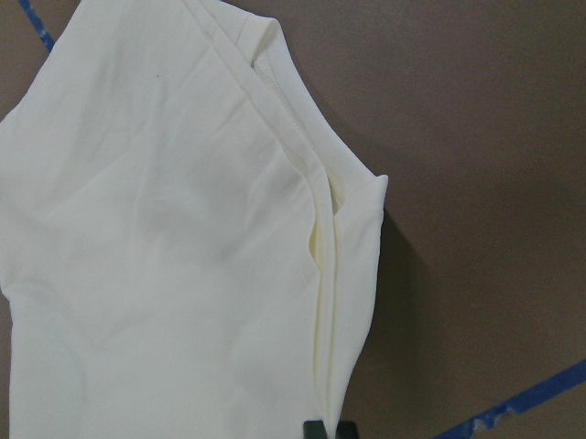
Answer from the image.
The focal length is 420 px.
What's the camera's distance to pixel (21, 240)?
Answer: About 38.2 centimeters from the camera.
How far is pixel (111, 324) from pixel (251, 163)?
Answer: The distance is about 17.4 centimeters.
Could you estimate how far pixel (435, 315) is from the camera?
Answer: Somewhere near 26.4 centimeters.
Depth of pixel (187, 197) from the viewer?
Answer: It's roughly 31.6 centimeters from the lens.
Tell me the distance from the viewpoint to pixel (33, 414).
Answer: Approximately 37.1 centimeters.
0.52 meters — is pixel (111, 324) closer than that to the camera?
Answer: yes
